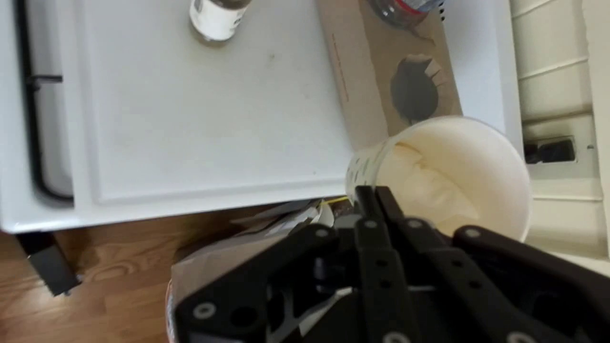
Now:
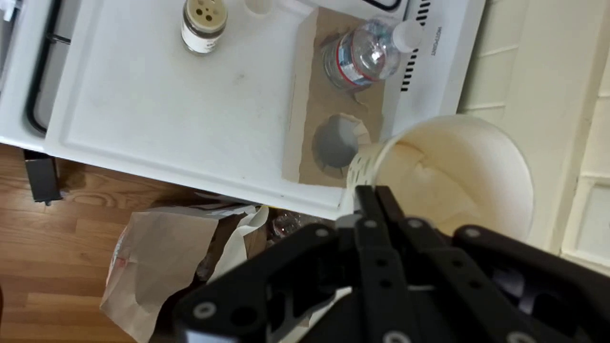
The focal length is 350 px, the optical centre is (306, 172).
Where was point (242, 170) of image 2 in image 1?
[309, 165]
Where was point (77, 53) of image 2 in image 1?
[75, 87]
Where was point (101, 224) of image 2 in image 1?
[131, 293]
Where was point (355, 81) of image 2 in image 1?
[419, 8]
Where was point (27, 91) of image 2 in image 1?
[27, 158]
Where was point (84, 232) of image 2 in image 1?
[115, 309]
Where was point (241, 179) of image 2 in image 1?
[312, 175]
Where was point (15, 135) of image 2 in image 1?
[32, 216]
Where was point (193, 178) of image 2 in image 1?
[260, 193]
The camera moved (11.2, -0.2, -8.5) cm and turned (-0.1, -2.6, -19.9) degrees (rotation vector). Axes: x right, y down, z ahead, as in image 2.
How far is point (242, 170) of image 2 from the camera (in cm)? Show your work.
Match in image 1: (309, 165)
Lens distortion: small
With the camera's turn undone = (309, 165) rotated by (0.1, 2.6, 19.9) degrees = (327, 169)
Disparity in x = 327 - 242 = 85 px
Pixels from centre = 327 - 306 = 21 px
Depth = (focal length * move right - pixels from centre * move ahead) / disparity = (350 * 11.2 - 21 * (-8.5)) / 85 = (3920 - (-178.5)) / 85 = 4098.5 / 85 = 48.2 cm
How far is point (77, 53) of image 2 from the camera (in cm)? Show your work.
Match in image 1: (75, 87)
Lens distortion: small
With the camera's turn undone = (75, 87) rotated by (0.1, 2.6, 19.9) degrees = (138, 20)
Disparity in x = 138 - 77 = 61 px
Pixels from centre = 138 - 306 = -168 px
Depth = (focal length * move right - pixels from centre * move ahead) / disparity = (350 * 11.2 - (-168) * (-8.5)) / 61 = (3920 - 1428) / 61 = 2492 / 61 = 40.9 cm
